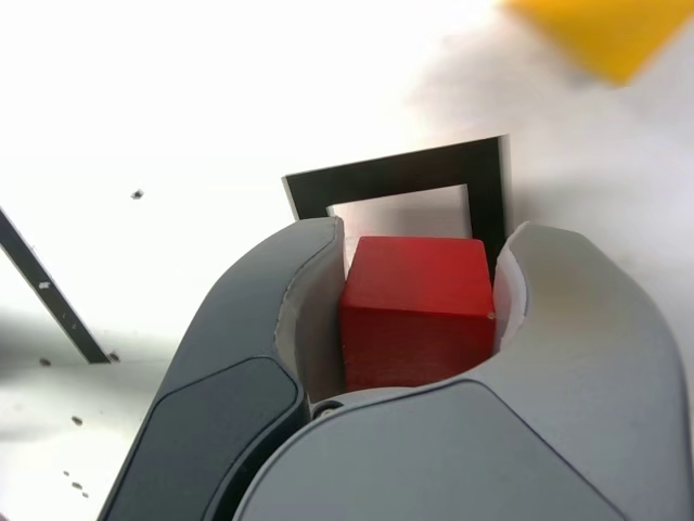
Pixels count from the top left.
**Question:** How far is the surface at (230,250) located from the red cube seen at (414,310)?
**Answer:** ~5.7 in

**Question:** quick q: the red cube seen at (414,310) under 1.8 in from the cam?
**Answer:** No

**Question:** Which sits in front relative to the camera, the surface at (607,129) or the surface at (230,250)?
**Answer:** The surface at (607,129)

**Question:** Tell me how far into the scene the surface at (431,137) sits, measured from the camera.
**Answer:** ~6.9 in

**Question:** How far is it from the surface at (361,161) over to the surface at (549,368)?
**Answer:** ~5.5 in

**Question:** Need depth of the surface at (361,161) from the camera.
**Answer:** ~7.4 in

